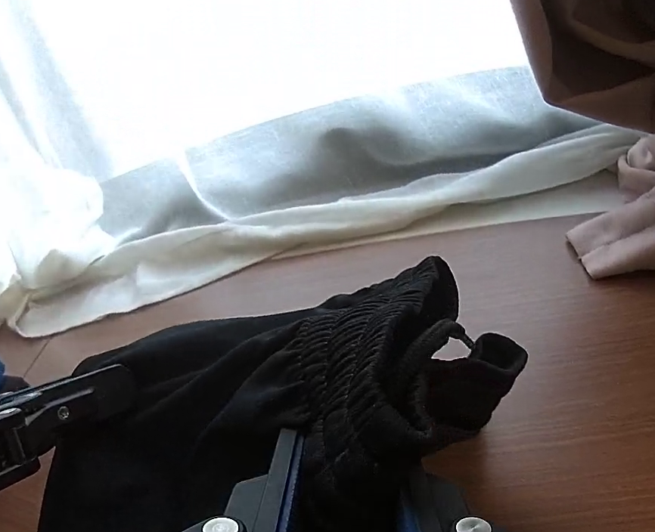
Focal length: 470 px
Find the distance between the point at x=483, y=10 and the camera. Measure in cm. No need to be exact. It's 36 cm away.
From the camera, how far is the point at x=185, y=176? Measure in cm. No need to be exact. The camera is 52 cm from the point at x=185, y=176.
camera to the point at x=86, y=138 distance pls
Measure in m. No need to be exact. The point at x=86, y=138 sits about 0.55 m away.
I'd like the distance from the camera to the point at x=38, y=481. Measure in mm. It's 301 mm away.
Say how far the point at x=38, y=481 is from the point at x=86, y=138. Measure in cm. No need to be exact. Somewhere around 43 cm.
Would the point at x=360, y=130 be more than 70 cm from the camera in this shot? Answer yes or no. No
